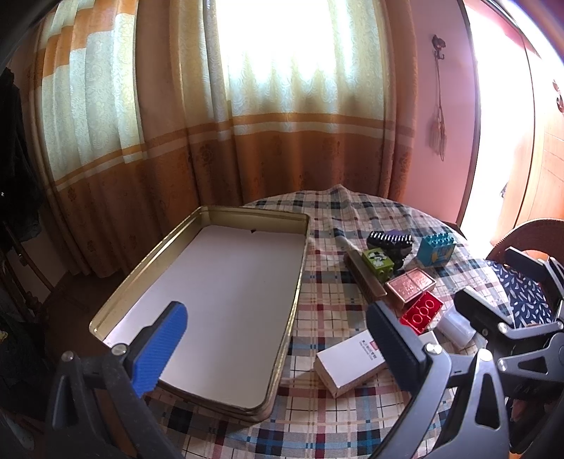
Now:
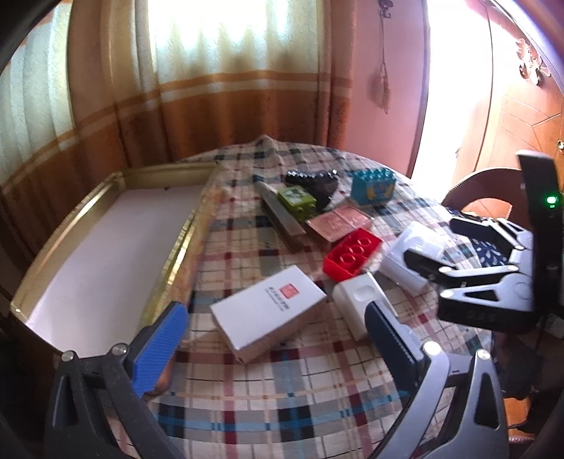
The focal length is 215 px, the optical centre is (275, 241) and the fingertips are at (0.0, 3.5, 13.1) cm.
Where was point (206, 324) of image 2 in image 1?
[303, 365]
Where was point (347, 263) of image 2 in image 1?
[417, 322]
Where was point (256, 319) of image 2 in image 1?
[352, 365]
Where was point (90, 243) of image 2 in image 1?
[175, 273]
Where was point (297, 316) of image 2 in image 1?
[381, 364]
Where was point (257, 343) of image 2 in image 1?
[351, 383]
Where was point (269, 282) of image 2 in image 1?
[361, 336]
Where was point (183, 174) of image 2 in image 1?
[272, 221]
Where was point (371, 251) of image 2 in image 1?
[434, 312]
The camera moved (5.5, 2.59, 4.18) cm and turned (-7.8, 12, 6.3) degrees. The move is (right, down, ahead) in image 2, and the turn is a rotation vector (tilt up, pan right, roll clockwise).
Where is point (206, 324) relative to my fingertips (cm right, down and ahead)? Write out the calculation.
Same point in image 1: (303, 365)
Lens distortion: too large to triangulate
Depth by eye ≈ 15.9 cm
Right of the camera ≈ -5.6 cm
Down from the camera ≈ 6.7 cm
Offset = (right, down, depth) - fingertips = (-5.6, 6.7, 15.9) - (0.0, 3.5, 13.1) = (-5.6, 3.2, 2.8) cm
Between the fingers? no
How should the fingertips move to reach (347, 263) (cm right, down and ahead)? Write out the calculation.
Same point in image 1: (417, 322)
Lens distortion: too large to triangulate
Depth by eye ≈ 17.7 cm
Right of the camera ≈ 6.2 cm
Down from the camera ≈ 1.9 cm
Offset = (right, down, depth) - fingertips = (6.2, 1.9, 17.7) - (0.0, 3.5, 13.1) = (6.2, -1.6, 4.6) cm
Between the fingers? no
